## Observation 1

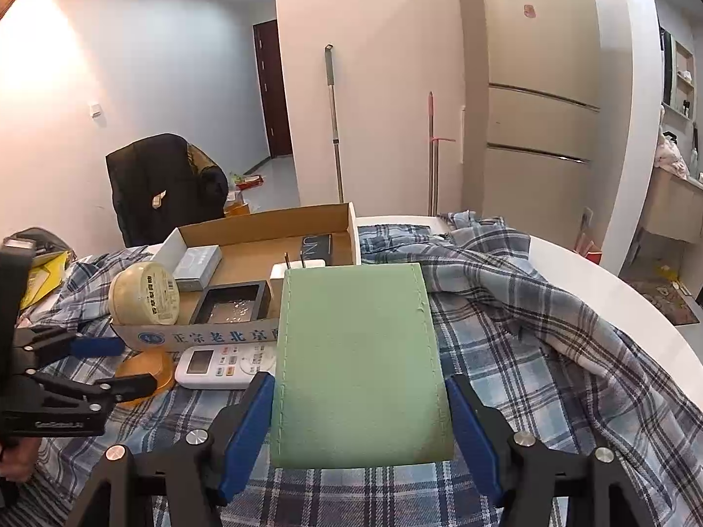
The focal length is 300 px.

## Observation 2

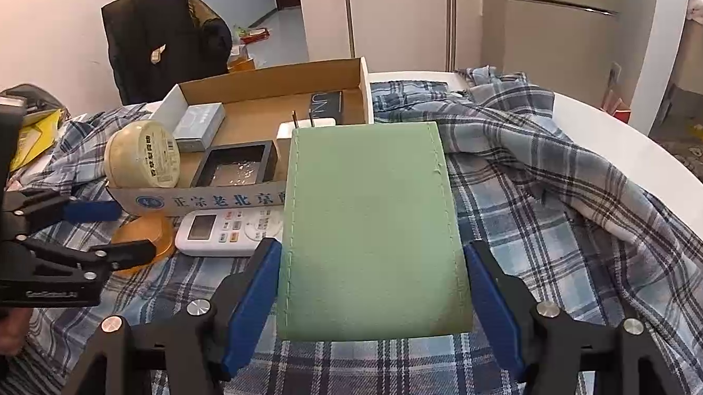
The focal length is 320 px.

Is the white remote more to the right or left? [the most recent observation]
left
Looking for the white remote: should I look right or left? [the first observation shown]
left
